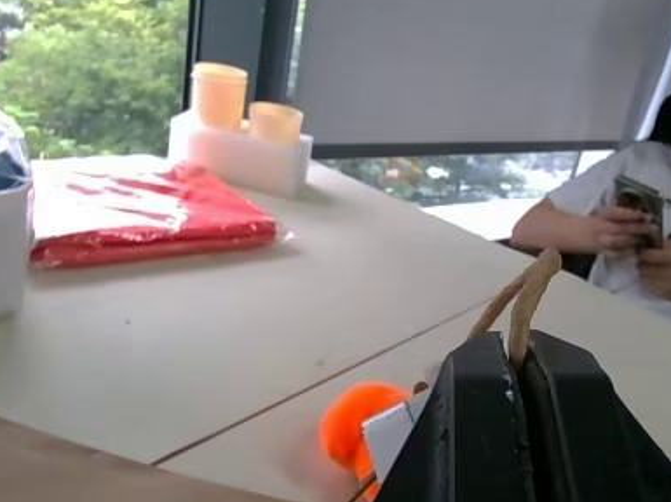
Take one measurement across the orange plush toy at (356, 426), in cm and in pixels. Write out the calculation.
True size ≈ 5.0 cm
Endpoints: (338, 462), (379, 384)
Size in pixels = √((379 - 338)² + (462 - 384)²) = 88 px
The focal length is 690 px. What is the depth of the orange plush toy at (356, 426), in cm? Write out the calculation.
Depth = focal length · true size / size in pixels = 690 · 5.0 / 88 = 39.2 cm
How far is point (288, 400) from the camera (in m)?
0.43
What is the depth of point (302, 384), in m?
0.45
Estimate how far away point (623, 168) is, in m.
1.09
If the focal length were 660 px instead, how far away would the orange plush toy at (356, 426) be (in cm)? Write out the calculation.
Depth = focal length · true size / size in pixels = 660 · 5.0 / 88 = 37.5 cm
